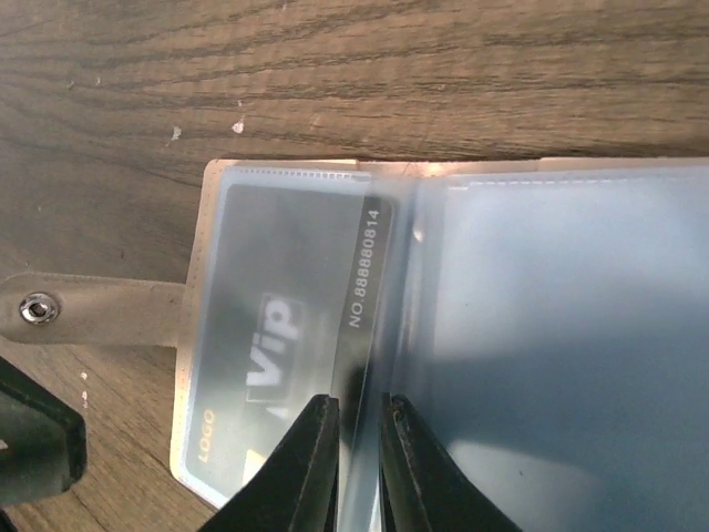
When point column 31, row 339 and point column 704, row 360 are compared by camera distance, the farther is point column 31, row 339.
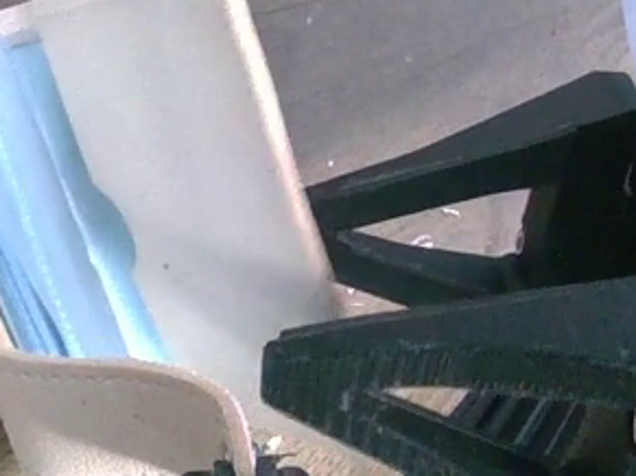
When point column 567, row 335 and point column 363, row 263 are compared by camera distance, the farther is point column 363, row 263.
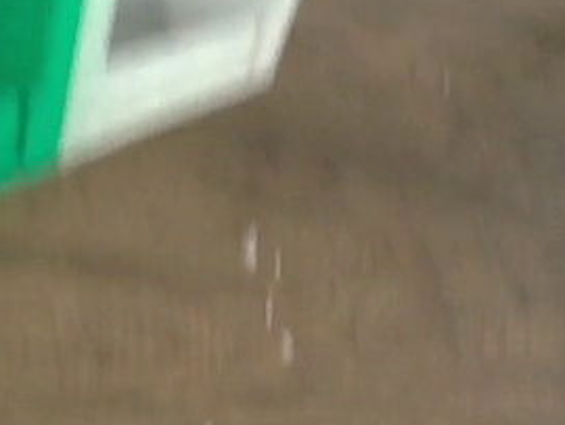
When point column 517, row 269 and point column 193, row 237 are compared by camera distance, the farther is point column 517, row 269.
